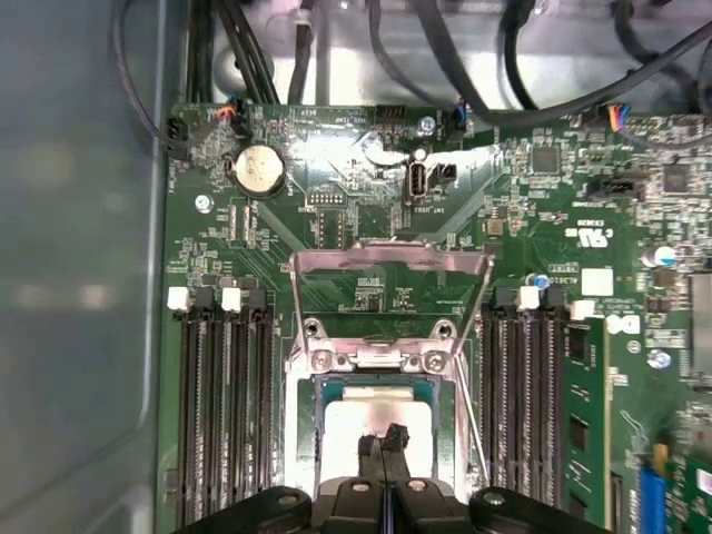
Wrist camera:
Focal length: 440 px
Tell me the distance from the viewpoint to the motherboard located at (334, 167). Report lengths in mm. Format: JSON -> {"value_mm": 190}
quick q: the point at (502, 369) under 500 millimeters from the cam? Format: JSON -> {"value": true}
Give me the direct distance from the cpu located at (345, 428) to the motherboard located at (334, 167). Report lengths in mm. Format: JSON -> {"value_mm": 109}
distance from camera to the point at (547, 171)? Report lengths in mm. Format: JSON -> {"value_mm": 192}
